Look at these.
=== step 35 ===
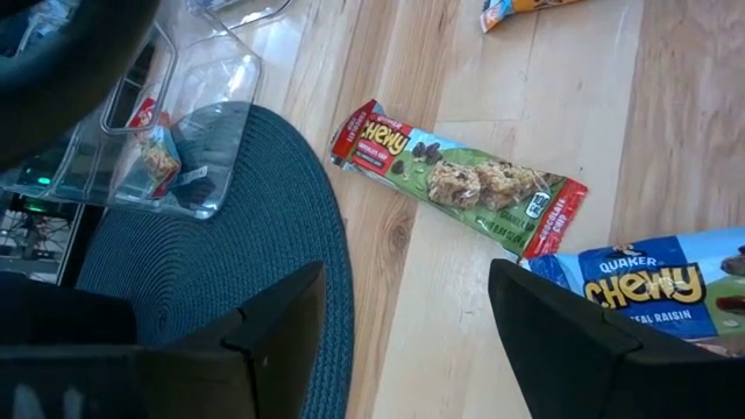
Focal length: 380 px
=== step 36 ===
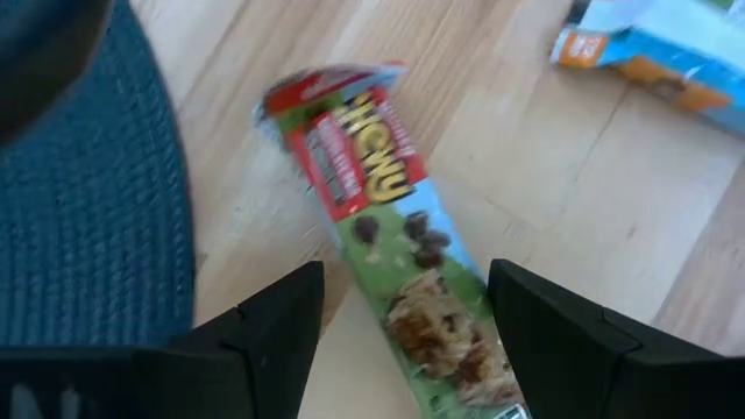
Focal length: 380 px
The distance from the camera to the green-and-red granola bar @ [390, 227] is 10 cm.
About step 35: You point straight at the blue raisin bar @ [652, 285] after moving 8 cm right and 1 cm down.
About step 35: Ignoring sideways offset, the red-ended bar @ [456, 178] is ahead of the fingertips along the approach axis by 7 cm.
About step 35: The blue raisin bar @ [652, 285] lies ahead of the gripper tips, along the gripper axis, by 1 cm.
